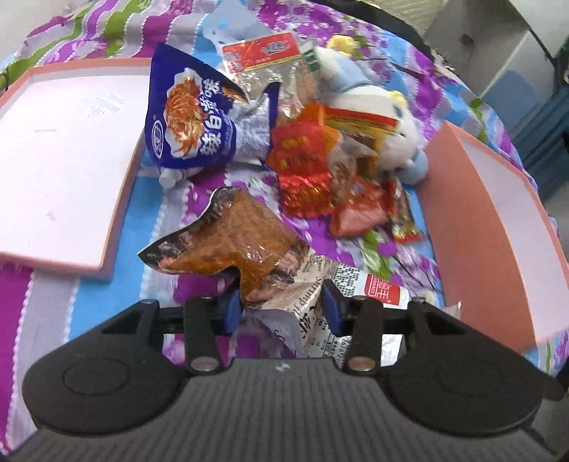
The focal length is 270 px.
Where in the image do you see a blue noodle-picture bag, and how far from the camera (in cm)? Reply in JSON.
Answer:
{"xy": [192, 114], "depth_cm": 22.4}

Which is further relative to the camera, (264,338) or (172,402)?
(264,338)

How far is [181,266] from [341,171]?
0.730 feet

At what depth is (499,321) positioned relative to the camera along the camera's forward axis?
0.197 meters

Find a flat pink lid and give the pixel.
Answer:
(53, 156)

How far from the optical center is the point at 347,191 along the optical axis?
0.315m

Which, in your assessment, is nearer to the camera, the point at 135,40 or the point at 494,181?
the point at 135,40

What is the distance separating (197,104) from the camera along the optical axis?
226 millimetres

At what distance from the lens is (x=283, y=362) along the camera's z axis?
61 millimetres

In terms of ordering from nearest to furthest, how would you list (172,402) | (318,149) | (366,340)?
(172,402), (366,340), (318,149)

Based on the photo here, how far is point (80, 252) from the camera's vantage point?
0.184 metres

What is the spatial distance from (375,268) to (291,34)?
0.336 meters

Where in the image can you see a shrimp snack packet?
[231, 245]

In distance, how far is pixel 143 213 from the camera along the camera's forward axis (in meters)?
0.235

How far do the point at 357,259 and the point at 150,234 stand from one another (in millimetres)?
214

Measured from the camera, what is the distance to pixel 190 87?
8.63 inches

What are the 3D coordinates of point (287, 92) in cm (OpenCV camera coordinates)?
(0.4, -17.0, 31.8)

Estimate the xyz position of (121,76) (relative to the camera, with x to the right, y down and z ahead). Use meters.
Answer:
(-0.268, -0.242, 0.329)

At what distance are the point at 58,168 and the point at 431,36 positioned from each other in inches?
87.73

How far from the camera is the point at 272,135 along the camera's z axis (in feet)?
0.912
